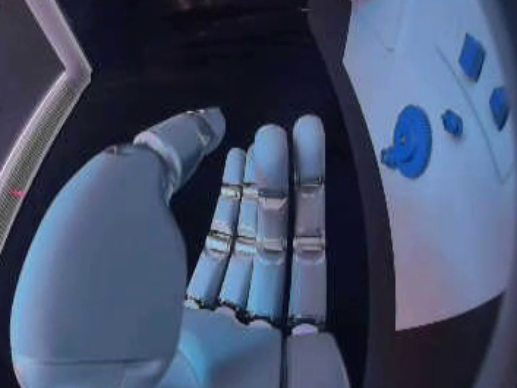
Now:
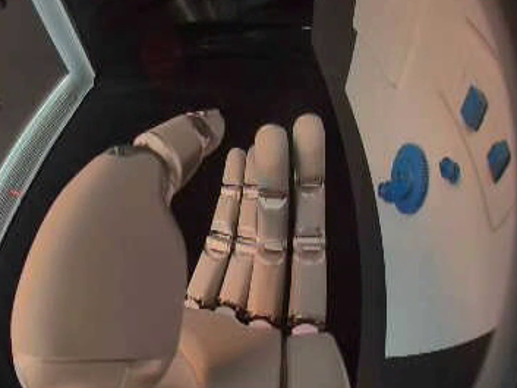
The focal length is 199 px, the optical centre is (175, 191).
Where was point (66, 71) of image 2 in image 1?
[63, 67]
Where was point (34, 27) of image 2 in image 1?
[29, 26]
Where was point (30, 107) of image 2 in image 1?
[28, 107]
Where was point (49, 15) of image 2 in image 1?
[43, 14]
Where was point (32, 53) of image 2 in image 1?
[29, 53]
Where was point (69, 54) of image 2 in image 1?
[65, 51]
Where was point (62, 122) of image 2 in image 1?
[61, 119]
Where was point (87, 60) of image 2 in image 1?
[83, 56]
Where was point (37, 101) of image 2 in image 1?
[35, 100]
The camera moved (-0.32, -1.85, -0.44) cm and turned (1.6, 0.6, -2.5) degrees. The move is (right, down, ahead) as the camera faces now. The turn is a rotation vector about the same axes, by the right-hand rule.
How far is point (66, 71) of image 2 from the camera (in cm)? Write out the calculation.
In image 1: (63, 67)
Lens distortion: too large to triangulate
Depth ≈ 143.8 cm
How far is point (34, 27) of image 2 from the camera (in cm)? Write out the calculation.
In image 1: (29, 26)
Lens distortion: too large to triangulate
Depth ≈ 115.8 cm
